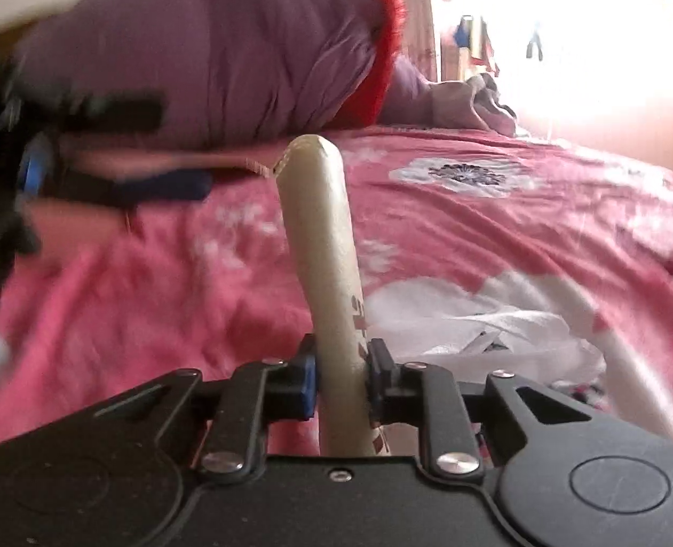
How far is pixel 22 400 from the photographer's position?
6.90 inches

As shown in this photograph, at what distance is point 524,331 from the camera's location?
0.773 ft

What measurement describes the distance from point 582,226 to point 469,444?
415 mm

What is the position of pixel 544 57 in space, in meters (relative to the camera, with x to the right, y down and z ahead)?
(1.693, -1.733, 2.547)

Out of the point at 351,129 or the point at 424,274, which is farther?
the point at 351,129

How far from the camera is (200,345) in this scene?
0.241 metres

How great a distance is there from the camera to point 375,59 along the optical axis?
78.0cm

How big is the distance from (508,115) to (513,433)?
3.736ft

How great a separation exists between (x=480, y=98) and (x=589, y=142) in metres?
2.474

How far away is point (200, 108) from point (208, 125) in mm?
44

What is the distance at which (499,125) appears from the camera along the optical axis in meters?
0.982

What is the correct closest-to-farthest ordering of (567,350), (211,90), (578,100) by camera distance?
(567,350)
(211,90)
(578,100)

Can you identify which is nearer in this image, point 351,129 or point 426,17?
point 351,129

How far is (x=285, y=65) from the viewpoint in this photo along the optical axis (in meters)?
0.696

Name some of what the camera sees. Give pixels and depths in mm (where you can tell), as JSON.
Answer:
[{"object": "pink flowered blanket", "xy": [525, 230]}, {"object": "beige tube", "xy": [325, 241], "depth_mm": 118}]

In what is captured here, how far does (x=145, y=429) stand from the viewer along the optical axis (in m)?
0.062

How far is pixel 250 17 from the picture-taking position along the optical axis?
0.631 metres

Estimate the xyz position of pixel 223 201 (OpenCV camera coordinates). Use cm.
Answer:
(-13.4, -8.4, 45.2)
